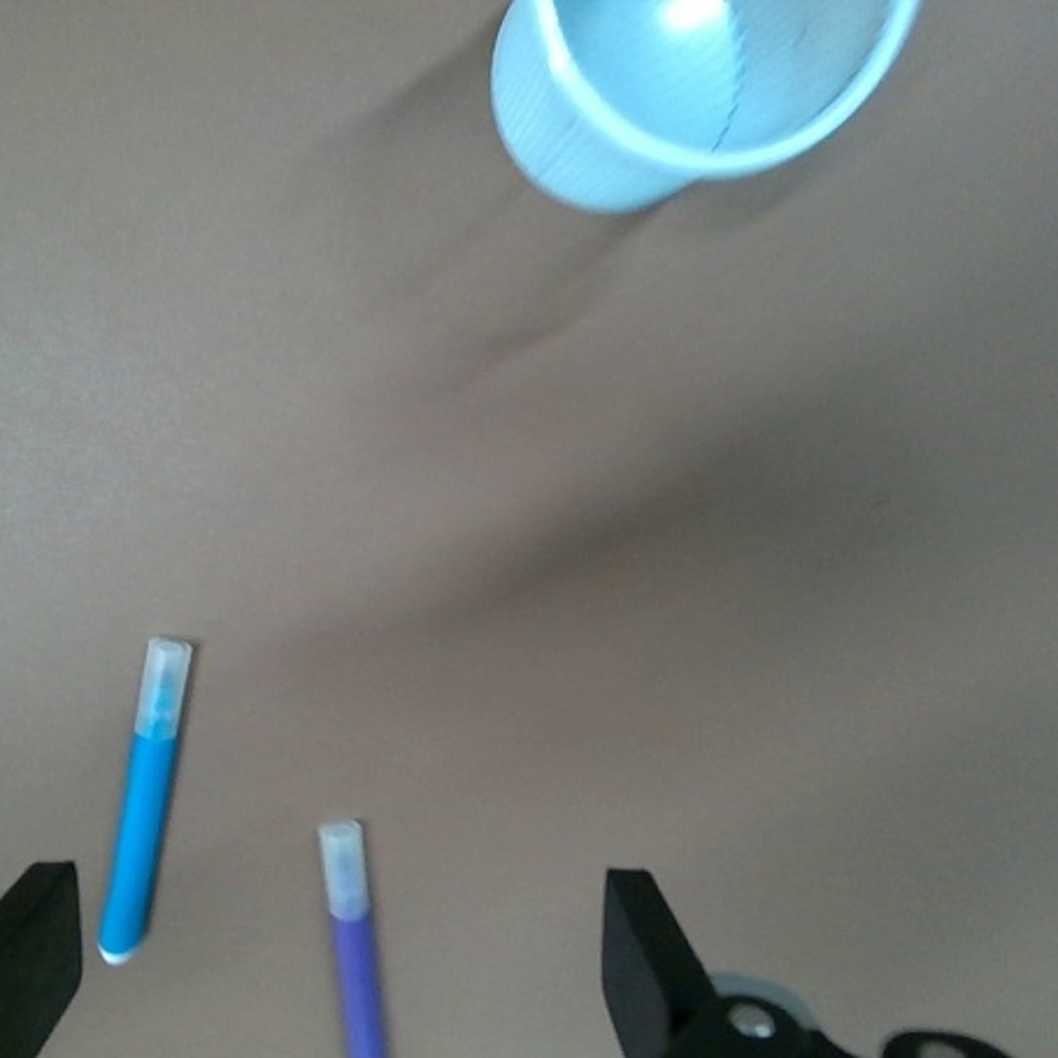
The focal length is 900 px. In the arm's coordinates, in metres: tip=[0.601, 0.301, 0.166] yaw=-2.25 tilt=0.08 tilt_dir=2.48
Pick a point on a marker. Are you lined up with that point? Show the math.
Marker: pixel (163, 680)
Going straight down, the gripper lands at: (375, 629)
Gap right in the picture ≈ -0.078 m
Gap up in the picture ≈ -0.017 m
Picture right, in the arm's axes = (cos(yaw), sin(yaw)) = (cos(-2.25), sin(-2.25)) = (-0.628, -0.778)
Picture up, in the arm's axes = (-sin(yaw), cos(yaw)) = (0.778, -0.628)
Move = gap right × picture right + gap up × picture up = -0.078 × (-0.628, -0.778) + (-0.017) × (0.778, -0.628) = (0.036, 0.071) m
Target = tip + move = (0.601, 0.301) + (0.036, 0.071) = (0.637, 0.372) m
Distance to move = √(0.036² + 0.071²) = 0.080 m
Lined up (within 0.02 m)? 0.080 ≥ 0.02, so no
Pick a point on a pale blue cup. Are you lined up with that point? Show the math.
Pale blue cup: pixel (582, 87)
Going straight down, the gripper lands at: (375, 629)
Gap right in the picture ≈ 0.051 m
Gap up in the picture ≈ 0.156 m
Picture right, in the arm's axes = (cos(yaw), sin(yaw)) = (cos(-2.25), sin(-2.25)) = (-0.628, -0.778)
Picture up, in the arm's axes = (-sin(yaw), cos(yaw)) = (0.778, -0.628)
Move = gap right × picture right + gap up × picture up = 0.051 × (-0.628, -0.778) + 0.156 × (0.778, -0.628) = (0.089, -0.138) m
Target = tip + move = (0.601, 0.301) + (0.089, -0.138) = (0.690, 0.163) m
Distance to move = √(0.089² + (-0.138)²) = 0.164 m
Lined up (within 0.02 m)? 0.164 ≥ 0.02, so no
